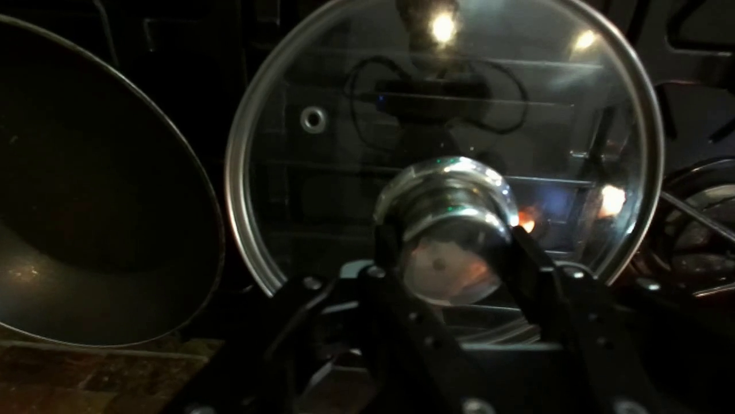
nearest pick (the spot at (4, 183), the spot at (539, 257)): The spot at (539, 257).
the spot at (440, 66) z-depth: 17cm.
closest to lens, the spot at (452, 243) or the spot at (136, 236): The spot at (452, 243).
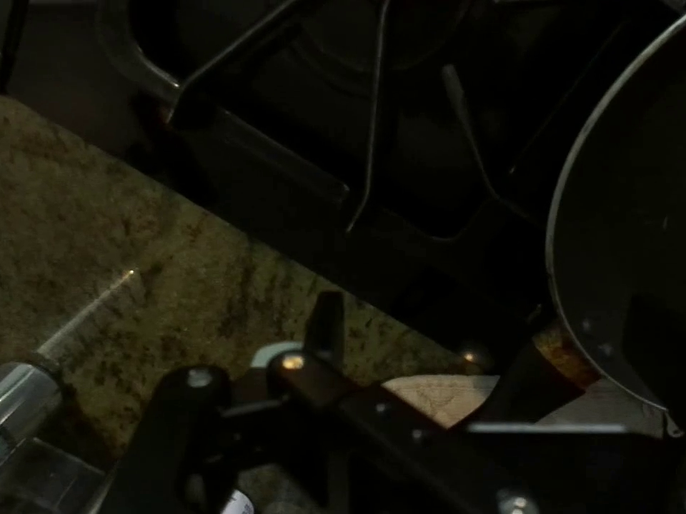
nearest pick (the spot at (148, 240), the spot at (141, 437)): The spot at (141, 437).
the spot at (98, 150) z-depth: 34cm.
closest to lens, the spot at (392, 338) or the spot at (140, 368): The spot at (392, 338).
